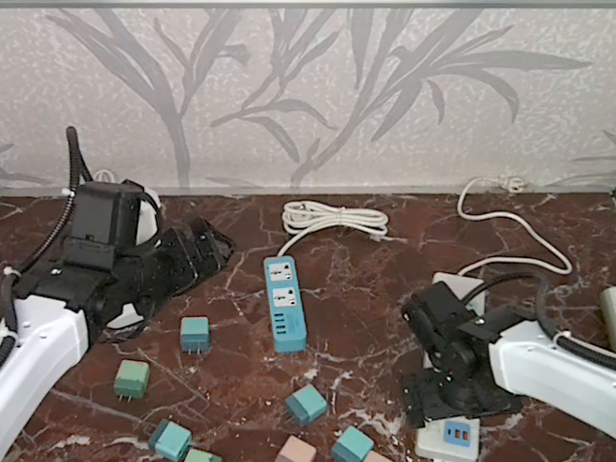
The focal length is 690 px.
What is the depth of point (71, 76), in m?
1.104
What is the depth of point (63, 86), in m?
1.119
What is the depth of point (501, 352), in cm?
65.2
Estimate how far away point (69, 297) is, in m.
0.594
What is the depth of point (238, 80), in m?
1.112
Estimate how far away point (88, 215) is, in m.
0.657
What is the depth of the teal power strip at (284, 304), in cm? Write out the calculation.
Actual size ≈ 16.7 cm
Endpoints: (277, 254), (291, 354)
Size in pixels = √((291 - 277)² + (354 - 254)²) = 101 px
Depth = focal length · actual size / size in pixels = 690 · 16.7 / 101 = 114.1 cm
